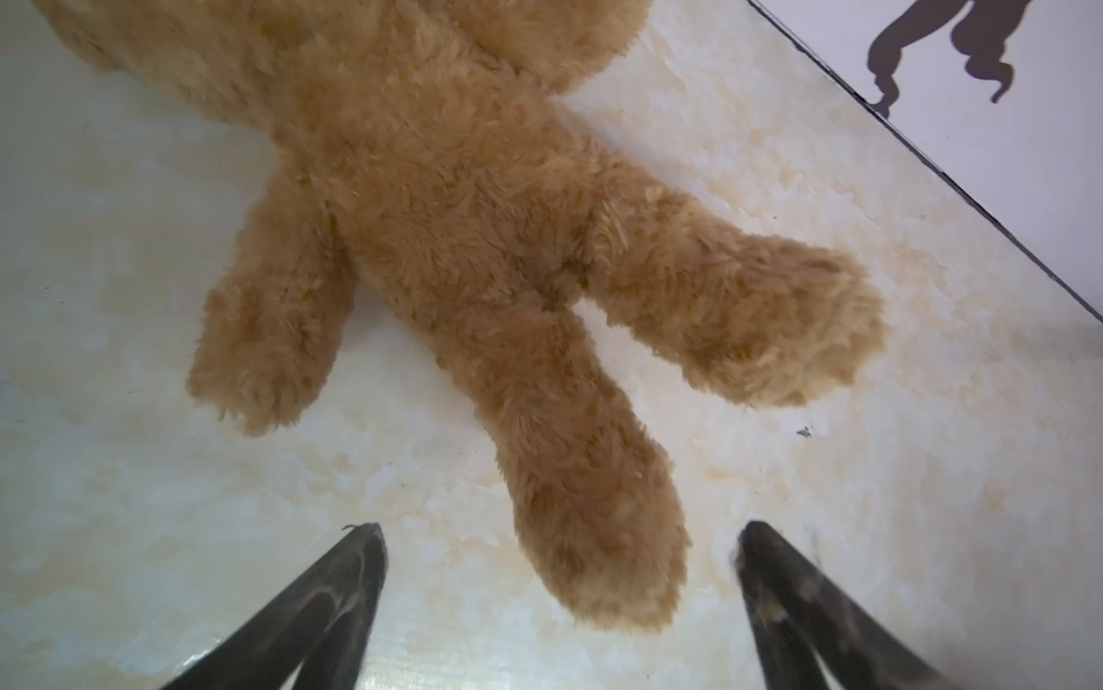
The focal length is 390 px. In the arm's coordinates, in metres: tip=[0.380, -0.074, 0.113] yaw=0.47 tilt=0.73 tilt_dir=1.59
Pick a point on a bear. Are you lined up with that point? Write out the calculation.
Bear: at (454, 197)
Where the gripper would land if lowered vertically: (518, 517)
Error right in the picture ~ -0.024 m
Error up in the picture ~ 0.095 m
Picture right, in the arm's axes = (cos(yaw), sin(yaw)) = (cos(0.47), sin(0.47)) = (0.892, 0.453)
Picture up, in the arm's axes = (-sin(yaw), cos(yaw)) = (-0.453, 0.892)
Move = error right * picture right + error up * picture up = -0.024 * (0.892, 0.453) + 0.095 * (-0.453, 0.892) = (-0.064, 0.074) m
New position = tip + move = (0.380, -0.074) + (-0.064, 0.074) = (0.316, 0.000) m
Length of the move = sqrt((-0.064)**2 + 0.074**2) = 0.098 m
Lined up (within 0.02 m)? 0.098 >= 0.02, so no
